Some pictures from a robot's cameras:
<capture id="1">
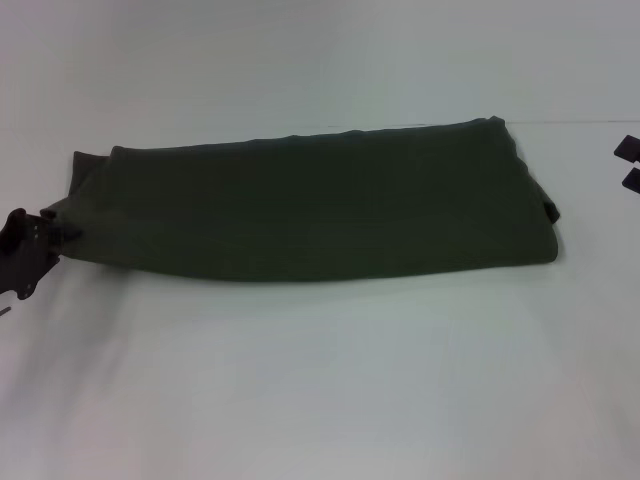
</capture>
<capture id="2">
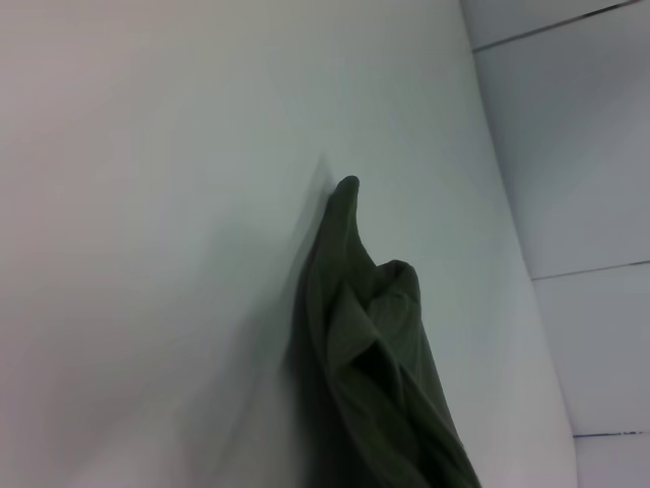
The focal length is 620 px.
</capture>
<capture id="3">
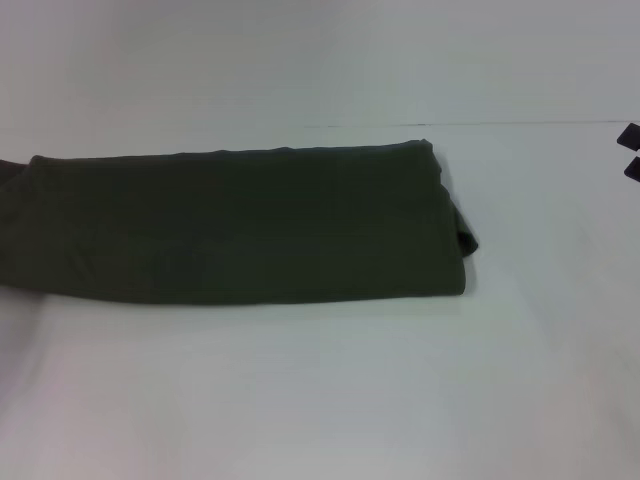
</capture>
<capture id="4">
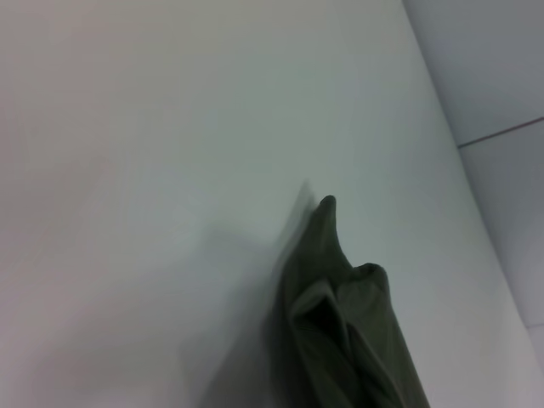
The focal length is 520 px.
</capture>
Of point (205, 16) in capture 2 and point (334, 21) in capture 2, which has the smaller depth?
Point (205, 16) in capture 2.
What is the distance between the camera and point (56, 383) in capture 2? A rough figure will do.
Around 14 cm.
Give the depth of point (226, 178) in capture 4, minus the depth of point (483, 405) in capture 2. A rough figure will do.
-29 cm.
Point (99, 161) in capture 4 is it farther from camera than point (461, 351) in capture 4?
No.
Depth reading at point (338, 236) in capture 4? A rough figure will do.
Around 36 cm.
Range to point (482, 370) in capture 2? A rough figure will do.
Around 57 cm.
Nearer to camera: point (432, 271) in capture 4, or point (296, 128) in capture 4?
Point (296, 128) in capture 4.
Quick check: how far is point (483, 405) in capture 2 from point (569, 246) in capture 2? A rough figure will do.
Around 51 cm.
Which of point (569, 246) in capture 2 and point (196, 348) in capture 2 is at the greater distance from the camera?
Point (569, 246) in capture 2.
